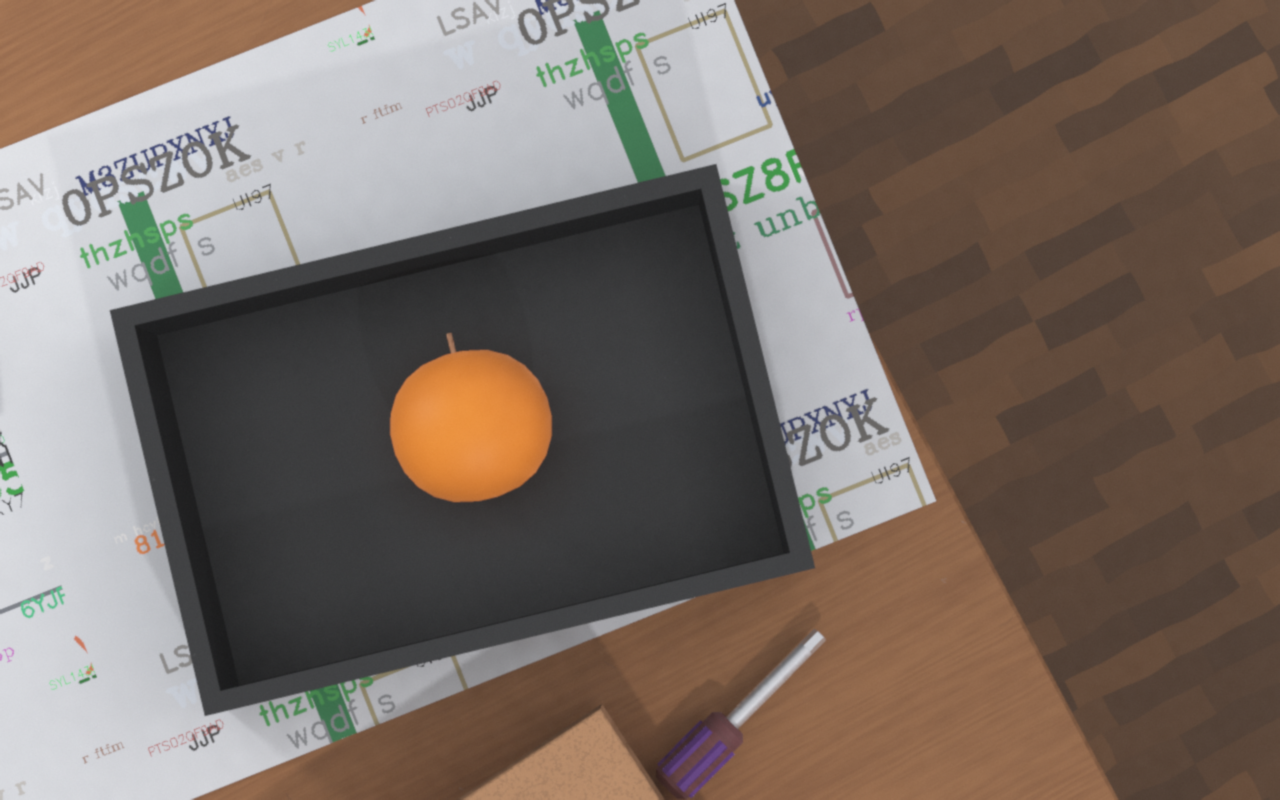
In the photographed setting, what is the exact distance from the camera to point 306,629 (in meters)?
1.60

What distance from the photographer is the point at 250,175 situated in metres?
1.61

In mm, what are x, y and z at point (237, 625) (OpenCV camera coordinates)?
(-201, 113, 1598)

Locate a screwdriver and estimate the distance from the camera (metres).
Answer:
(723,730), 1.577 metres

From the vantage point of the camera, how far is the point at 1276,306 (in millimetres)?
2470

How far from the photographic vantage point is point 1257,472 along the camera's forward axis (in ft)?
8.08

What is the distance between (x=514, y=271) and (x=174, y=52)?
205mm

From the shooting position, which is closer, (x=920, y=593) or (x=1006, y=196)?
(x=920, y=593)

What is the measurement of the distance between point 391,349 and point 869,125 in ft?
3.09

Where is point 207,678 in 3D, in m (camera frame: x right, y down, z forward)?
(-0.206, 0.133, 1.525)

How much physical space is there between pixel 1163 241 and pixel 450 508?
3.347ft

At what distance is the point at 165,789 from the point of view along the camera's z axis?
1598 mm

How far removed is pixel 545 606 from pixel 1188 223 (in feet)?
3.35

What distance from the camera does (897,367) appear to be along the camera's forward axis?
8.098 feet

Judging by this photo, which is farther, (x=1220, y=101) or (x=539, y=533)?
(x=1220, y=101)

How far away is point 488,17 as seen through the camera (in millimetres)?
1616

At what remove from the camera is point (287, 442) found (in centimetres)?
160.3
